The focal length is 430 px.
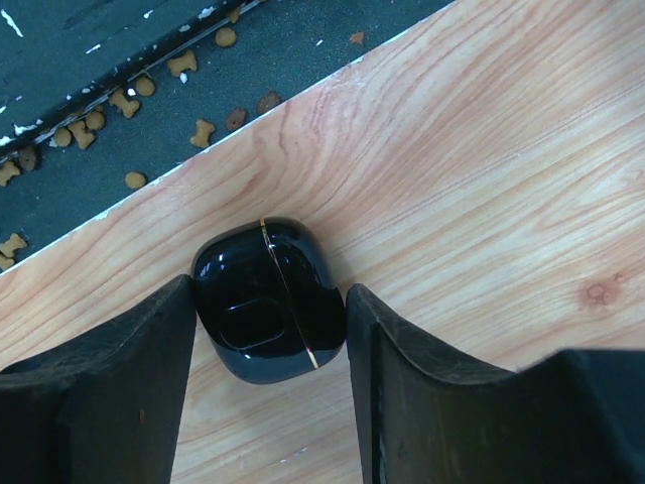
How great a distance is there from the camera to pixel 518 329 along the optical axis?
0.546 ft

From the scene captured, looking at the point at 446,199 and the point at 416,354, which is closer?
the point at 416,354

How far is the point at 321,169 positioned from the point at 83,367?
0.094m

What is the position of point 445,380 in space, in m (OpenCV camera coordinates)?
(0.018, 0.020, 0.064)

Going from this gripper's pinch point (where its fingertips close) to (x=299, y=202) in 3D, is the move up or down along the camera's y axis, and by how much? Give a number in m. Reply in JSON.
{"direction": "up", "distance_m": 0.031}

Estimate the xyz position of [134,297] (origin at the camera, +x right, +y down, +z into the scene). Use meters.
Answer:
(-0.067, 0.020, 0.149)

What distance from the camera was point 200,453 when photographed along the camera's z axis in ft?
0.549

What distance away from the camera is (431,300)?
0.160m

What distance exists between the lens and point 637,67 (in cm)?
14.7

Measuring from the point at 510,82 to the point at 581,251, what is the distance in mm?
66

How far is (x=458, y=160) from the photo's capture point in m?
0.149

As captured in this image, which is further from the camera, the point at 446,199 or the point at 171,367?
the point at 446,199

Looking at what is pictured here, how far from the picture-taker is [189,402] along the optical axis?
0.530 ft

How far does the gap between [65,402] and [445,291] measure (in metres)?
0.130

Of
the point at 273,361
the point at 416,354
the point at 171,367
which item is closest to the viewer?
the point at 416,354

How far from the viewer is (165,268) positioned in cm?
14.8

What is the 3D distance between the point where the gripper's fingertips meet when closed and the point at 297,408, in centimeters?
5.1

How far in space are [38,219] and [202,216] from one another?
7.0cm

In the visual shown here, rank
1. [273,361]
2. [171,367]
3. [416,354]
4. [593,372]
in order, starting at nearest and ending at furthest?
[593,372]
[416,354]
[171,367]
[273,361]

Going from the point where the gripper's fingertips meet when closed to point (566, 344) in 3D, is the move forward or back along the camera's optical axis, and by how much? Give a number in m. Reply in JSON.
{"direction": "forward", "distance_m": 0.022}

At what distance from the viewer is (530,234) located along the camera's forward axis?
0.158 metres

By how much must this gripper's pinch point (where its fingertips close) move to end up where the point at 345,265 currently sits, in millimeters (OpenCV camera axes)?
(26, -9, 6)

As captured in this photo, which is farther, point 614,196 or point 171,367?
point 614,196

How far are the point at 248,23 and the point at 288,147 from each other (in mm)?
48

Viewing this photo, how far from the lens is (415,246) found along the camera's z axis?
15.5 cm

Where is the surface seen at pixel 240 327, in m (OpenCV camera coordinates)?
(-0.026, 0.027, 0.137)

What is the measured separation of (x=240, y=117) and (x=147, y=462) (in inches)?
4.48
